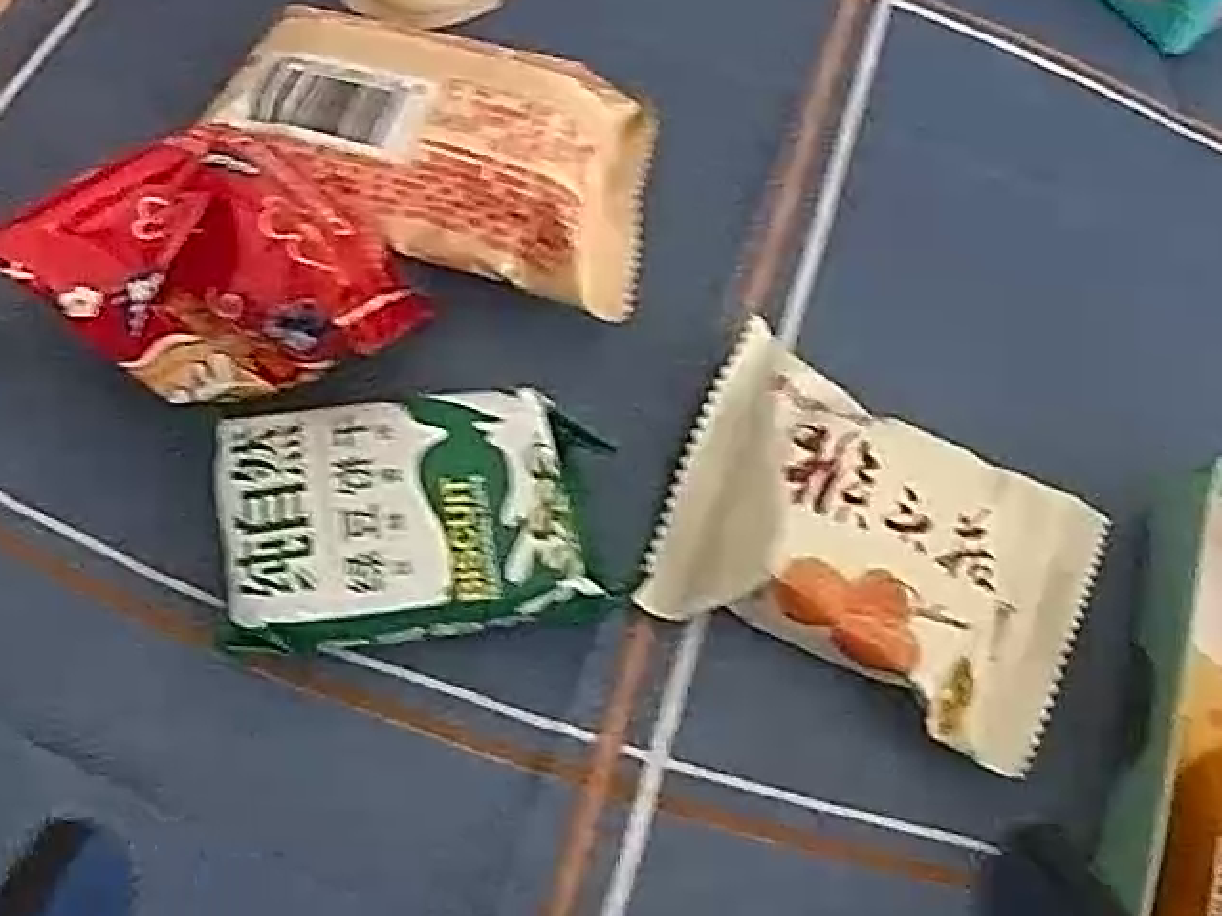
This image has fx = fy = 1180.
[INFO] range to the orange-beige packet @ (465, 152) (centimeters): 22.8
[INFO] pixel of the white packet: (876, 572)
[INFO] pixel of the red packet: (197, 266)
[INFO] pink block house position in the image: not found
